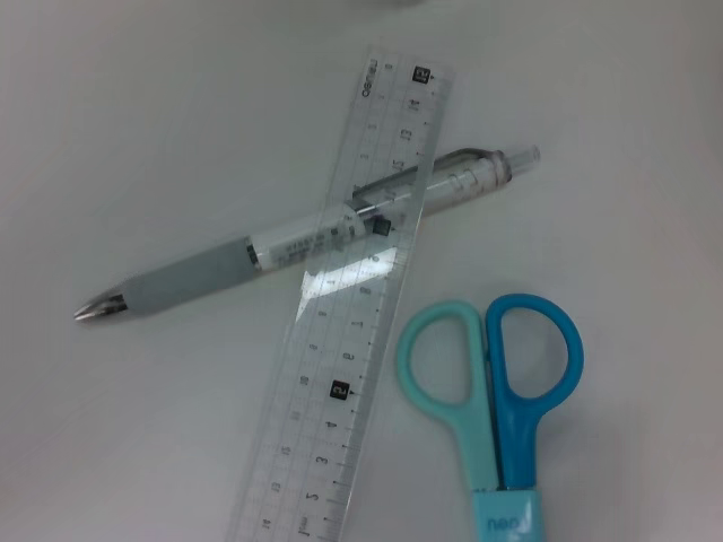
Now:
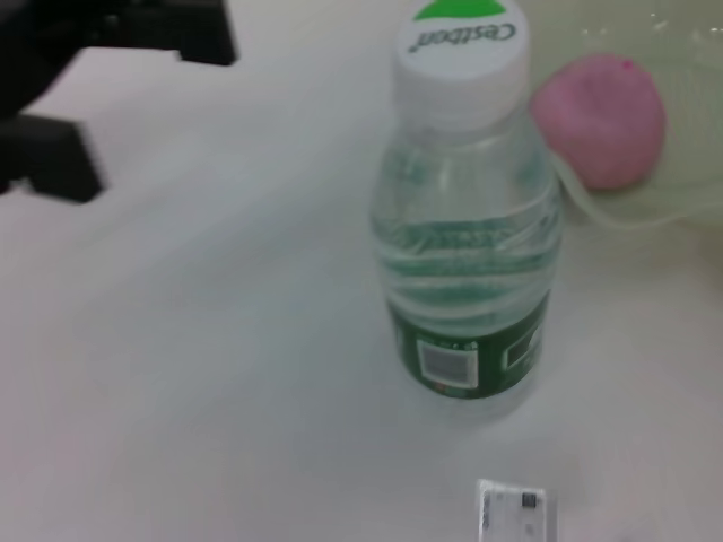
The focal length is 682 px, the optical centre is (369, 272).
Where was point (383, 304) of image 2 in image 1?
out of view
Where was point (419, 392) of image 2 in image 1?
out of view
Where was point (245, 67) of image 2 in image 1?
out of view
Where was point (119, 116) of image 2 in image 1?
out of view
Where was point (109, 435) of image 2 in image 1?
out of view
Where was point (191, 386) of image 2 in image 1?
out of view
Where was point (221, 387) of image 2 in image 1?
out of view
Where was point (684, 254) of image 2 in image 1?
out of view
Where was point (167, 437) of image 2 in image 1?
out of view
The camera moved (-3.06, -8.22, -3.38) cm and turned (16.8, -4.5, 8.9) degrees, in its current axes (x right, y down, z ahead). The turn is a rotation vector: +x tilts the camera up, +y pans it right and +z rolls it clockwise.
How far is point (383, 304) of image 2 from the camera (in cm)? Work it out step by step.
Same point in image 1: out of view, so can't triangulate
Depth by eye ≈ 32.4 cm
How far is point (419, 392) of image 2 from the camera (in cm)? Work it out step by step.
Same point in image 1: out of view, so can't triangulate
Depth by eye ≈ 29.7 cm
